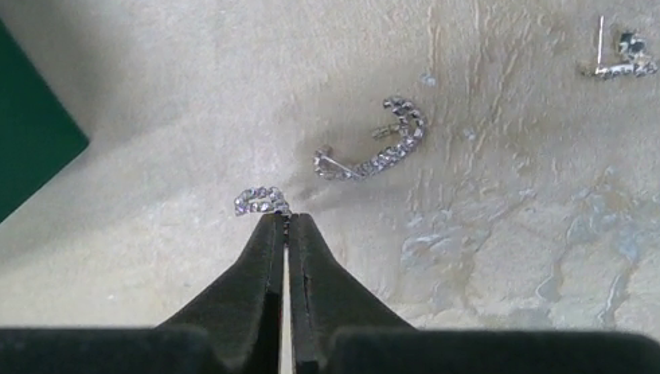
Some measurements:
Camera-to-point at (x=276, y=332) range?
approx. 7.7 cm

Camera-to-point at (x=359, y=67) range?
approx. 15.6 cm

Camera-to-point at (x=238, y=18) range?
approx. 15.3 cm

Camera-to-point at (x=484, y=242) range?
approx. 17.6 cm

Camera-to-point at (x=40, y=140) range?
approx. 15.6 cm

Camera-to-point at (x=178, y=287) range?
approx. 19.6 cm

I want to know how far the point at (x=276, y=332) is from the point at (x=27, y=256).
approx. 15.6 cm

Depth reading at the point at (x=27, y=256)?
approx. 19.7 cm

